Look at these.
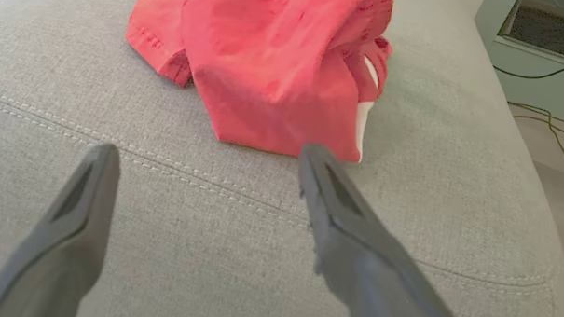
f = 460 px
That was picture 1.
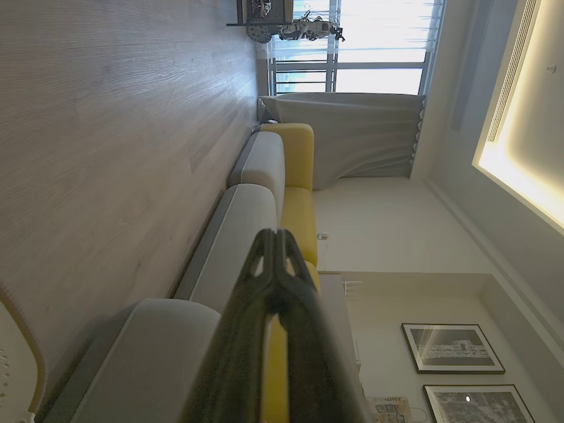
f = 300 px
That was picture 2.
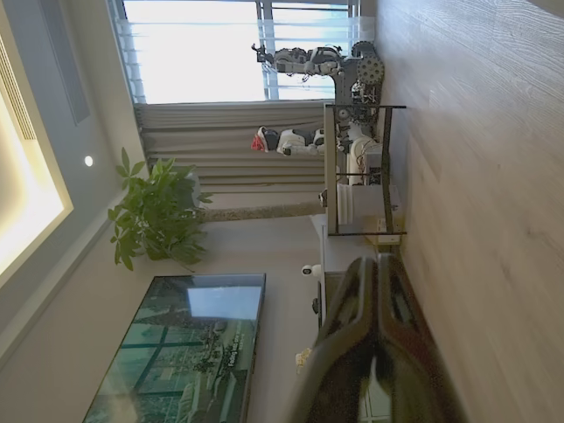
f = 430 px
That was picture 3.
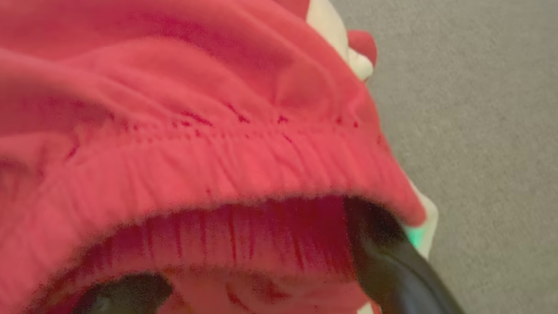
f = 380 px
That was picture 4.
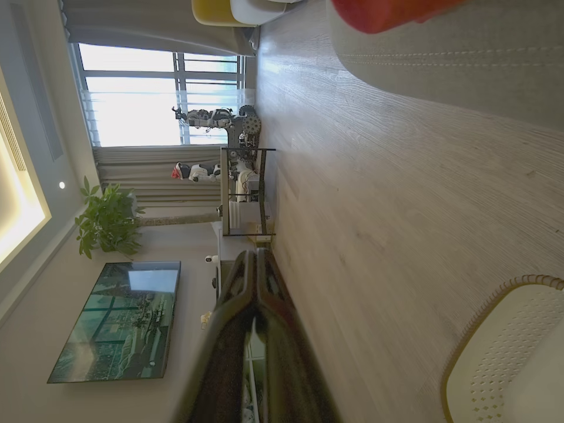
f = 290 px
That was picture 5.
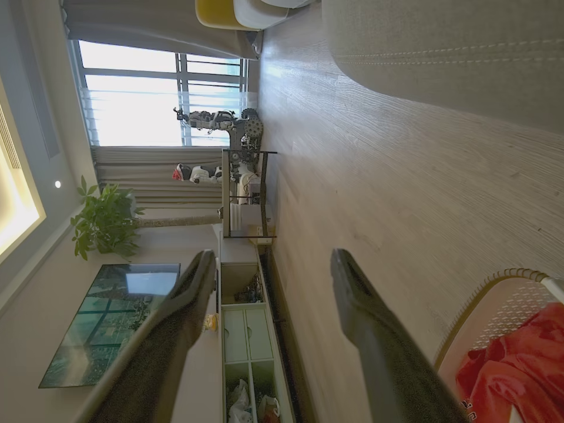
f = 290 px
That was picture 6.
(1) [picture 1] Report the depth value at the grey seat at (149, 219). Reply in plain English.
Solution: The camera is separated from the grey seat at (149, 219) by 294 mm.
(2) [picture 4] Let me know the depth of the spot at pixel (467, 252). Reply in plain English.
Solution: The spot at pixel (467, 252) has a depth from the camera of 234 mm.
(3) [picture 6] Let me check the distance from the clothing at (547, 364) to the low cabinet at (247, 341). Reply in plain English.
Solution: Between the clothing at (547, 364) and the low cabinet at (247, 341), the distance is 1648 mm.
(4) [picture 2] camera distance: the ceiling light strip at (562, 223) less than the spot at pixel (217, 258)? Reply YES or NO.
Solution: NO
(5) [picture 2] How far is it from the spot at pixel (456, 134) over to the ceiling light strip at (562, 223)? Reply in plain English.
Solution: Straight-line distance, the spot at pixel (456, 134) to the ceiling light strip at (562, 223): 1696 mm.
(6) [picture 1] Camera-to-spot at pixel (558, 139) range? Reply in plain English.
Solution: The camera depth at the spot at pixel (558, 139) is 1331 mm.
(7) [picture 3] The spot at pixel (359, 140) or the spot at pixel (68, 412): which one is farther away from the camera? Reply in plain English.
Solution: Comparing the spot at pixel (68, 412) and the spot at pixel (359, 140), the more distant object is the spot at pixel (359, 140).
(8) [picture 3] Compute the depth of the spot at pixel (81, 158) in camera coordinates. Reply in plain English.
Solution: Along the camera's viewing axis, the spot at pixel (81, 158) is 4029 mm out.
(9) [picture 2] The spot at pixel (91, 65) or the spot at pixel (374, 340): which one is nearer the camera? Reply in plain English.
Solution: Looking at the spot at pixel (91, 65) and the spot at pixel (374, 340), the camera sits closer to the spot at pixel (91, 65).
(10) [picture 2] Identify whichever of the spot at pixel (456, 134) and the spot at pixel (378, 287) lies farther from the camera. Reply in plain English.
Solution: From the camera's viewpoint, the farther of the spot at pixel (456, 134) and the spot at pixel (378, 287) is the spot at pixel (456, 134).
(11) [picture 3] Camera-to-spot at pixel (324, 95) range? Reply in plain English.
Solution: The spot at pixel (324, 95) appears at a camera distance of 3685 mm.
